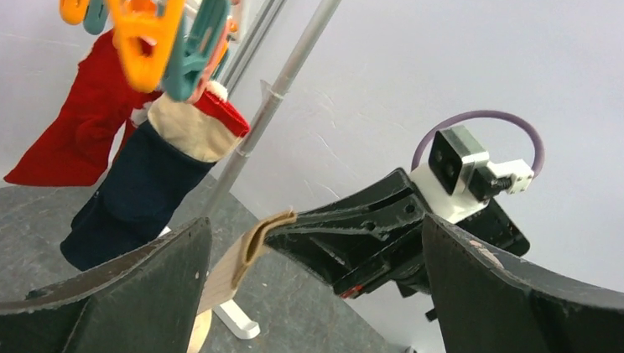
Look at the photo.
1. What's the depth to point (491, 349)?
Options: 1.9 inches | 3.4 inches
3.4 inches
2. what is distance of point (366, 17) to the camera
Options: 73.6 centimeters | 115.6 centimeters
73.6 centimeters
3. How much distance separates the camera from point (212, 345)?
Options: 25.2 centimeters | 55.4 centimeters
55.4 centimeters
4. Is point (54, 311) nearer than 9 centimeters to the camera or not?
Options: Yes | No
Yes
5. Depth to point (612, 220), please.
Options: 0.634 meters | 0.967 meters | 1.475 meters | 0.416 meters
0.634 meters
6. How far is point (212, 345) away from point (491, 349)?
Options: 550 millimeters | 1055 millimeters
550 millimeters
